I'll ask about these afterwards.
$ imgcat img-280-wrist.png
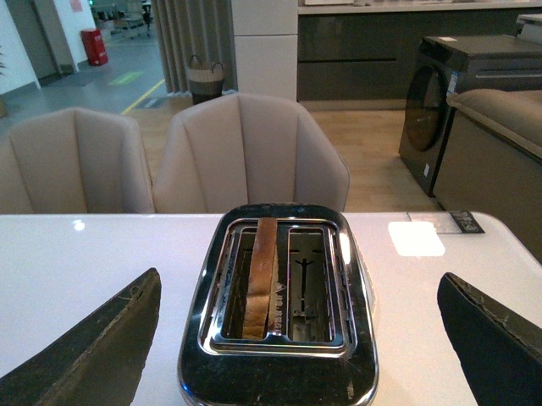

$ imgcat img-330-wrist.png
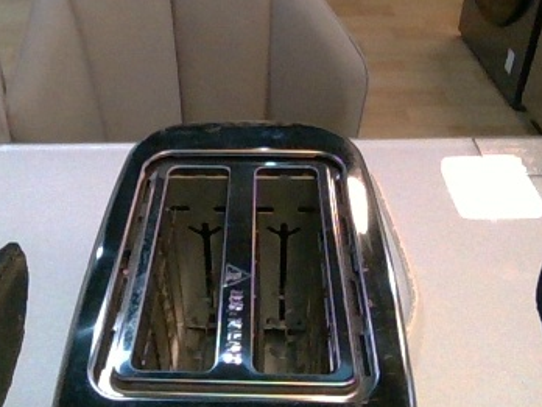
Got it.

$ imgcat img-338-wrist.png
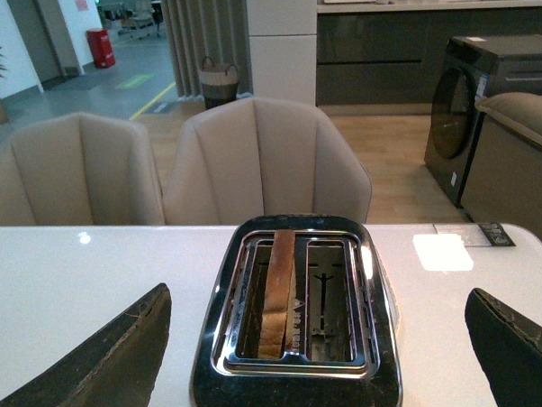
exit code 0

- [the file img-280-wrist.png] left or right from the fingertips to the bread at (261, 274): left
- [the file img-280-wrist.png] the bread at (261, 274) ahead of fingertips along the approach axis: 5.2in
